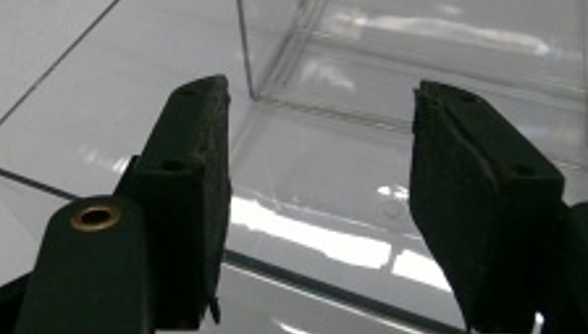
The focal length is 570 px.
**Quick one: depth of pixel 263,151?**
241 mm.

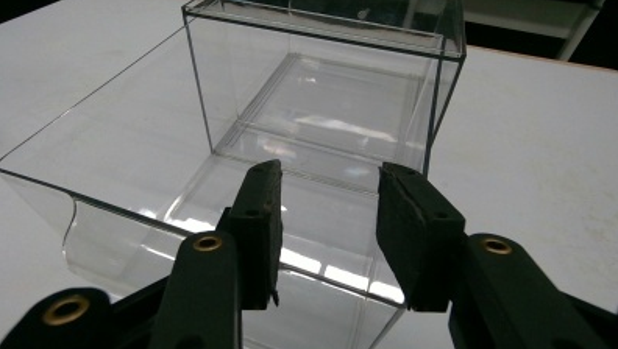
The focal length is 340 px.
**Quick one: depth of pixel 495,88?**
375 mm.

